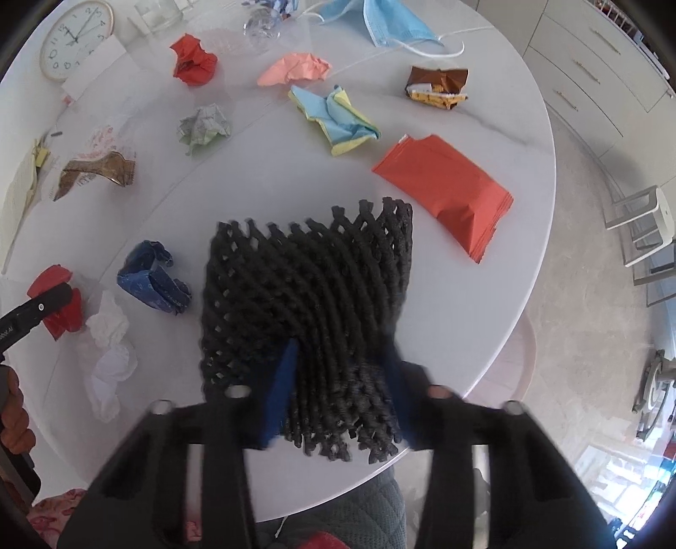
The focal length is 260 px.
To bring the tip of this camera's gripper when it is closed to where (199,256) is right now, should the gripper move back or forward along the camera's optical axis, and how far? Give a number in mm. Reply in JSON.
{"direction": "forward", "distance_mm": 24}

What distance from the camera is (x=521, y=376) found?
1.102 ft

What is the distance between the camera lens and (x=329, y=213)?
0.151 metres

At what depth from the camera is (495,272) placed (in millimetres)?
138

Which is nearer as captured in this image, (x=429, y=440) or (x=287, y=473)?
(x=429, y=440)

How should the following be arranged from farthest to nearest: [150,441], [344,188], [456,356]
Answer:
1. [344,188]
2. [456,356]
3. [150,441]

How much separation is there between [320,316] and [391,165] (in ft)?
0.303

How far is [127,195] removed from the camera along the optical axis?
17.1 cm

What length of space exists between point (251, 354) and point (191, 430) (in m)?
0.051

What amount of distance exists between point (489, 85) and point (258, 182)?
23.4cm

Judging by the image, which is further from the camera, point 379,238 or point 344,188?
point 344,188

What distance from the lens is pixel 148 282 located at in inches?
4.67

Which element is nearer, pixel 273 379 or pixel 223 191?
pixel 273 379

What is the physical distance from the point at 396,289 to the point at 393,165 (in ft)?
0.238

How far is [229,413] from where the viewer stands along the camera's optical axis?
6.4 cm

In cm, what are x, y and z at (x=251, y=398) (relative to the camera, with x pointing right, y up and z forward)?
(-2.7, -3.8, 7.3)

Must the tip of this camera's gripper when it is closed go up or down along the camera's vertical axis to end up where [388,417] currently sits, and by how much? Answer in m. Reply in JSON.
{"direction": "down", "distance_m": 0.028}

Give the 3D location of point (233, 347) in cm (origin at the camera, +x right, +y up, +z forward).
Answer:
(-4.8, -3.2, 11.2)

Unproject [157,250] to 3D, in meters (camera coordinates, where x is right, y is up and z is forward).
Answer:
(-0.116, 0.018, 0.139)

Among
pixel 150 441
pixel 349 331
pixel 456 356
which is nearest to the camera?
pixel 150 441

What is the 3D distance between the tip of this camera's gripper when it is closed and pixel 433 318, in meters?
0.055

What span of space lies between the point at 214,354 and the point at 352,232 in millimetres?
88

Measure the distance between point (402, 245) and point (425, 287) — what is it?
4.0 centimetres

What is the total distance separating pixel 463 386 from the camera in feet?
0.424

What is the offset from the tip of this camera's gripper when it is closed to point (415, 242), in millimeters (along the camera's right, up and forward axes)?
(44, 57, 16)

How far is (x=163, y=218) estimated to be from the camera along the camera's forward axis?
0.531 feet

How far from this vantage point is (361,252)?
109 mm
